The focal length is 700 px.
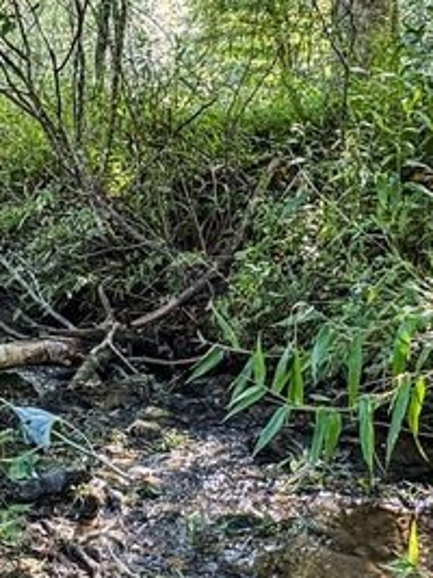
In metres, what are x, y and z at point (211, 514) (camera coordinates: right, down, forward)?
(-0.03, 0.80, 2.61)

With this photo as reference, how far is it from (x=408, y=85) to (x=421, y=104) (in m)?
0.28

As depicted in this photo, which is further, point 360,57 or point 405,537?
point 360,57

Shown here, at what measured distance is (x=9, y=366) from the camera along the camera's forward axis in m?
3.53

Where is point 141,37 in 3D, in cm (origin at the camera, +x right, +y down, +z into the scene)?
(-48, -161, 437)

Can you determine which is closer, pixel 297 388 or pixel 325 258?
pixel 297 388

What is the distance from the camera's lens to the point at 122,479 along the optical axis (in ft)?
8.92

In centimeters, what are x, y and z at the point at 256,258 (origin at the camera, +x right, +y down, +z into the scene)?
(18, -16, 355)

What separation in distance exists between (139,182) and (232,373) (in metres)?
1.26

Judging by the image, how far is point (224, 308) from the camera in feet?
10.9

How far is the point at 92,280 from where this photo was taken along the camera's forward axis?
13.5 feet

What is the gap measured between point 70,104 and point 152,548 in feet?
11.0

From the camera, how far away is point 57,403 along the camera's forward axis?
335 centimetres

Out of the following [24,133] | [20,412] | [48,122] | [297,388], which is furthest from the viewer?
[24,133]

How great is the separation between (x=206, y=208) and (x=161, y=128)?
1.88 feet

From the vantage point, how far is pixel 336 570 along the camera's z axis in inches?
93.1

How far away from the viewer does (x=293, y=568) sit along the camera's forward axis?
236 cm

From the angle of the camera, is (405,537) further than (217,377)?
No

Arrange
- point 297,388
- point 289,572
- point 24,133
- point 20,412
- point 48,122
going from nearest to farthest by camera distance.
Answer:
point 297,388 → point 289,572 → point 20,412 → point 48,122 → point 24,133

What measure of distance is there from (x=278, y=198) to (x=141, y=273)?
35.1 inches

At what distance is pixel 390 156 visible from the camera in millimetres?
3315

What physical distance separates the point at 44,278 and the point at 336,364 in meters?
2.38

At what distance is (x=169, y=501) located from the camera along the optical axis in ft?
8.76
